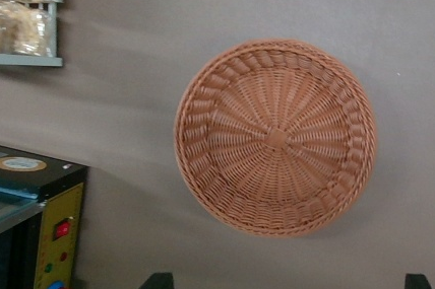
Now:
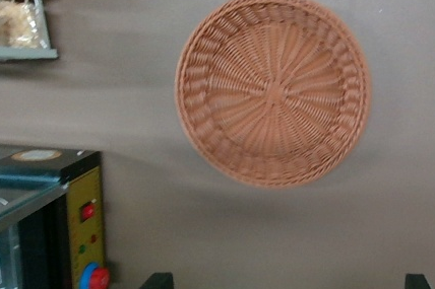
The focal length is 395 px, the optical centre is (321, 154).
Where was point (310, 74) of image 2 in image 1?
[316, 126]
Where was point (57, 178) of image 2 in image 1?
[35, 196]
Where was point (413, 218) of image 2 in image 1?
[397, 285]
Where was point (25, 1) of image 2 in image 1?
[39, 7]
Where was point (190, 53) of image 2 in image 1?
[198, 86]
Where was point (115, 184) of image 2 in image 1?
[97, 201]
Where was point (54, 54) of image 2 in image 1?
[59, 62]
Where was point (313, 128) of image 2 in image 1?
[310, 180]
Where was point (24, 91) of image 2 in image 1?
[21, 94]
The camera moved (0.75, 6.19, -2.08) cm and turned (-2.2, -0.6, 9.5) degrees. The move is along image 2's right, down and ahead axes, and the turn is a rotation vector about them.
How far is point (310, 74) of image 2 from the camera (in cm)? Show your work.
Same point in image 1: (316, 126)
Lens distortion: small
Corrected for the turn = (316, 126) rotated by (2.2, 0.6, -9.5) degrees = (314, 112)
Parallax in y = 112 - 74 = 38 px
Pixels from centre = 112 - 154 = -42 px
Depth = (focal length * move down - pixels from centre * move ahead) / parallax = (395 * 6.19 - (-42) * (-2.08)) / 38 = (2445.05 - 87.36) / 38 = 2357.69 / 38 = 62.0 cm
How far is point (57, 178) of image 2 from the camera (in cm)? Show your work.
Same point in image 1: (35, 196)
Lens distortion: small
Corrected for the turn = (35, 196) rotated by (2.2, 0.6, -9.5) degrees = (52, 226)
Parallax in y = 226 - 178 = 48 px
Pixels from centre = 226 - 154 = 72 px
Depth = (focal length * move down - pixels from centre * move ahead) / parallax = (395 * 6.19 - 72 * (-2.08)) / 48 = (2445.05 - (-149.76)) / 48 = 2594.81 / 48 = 54.1 cm
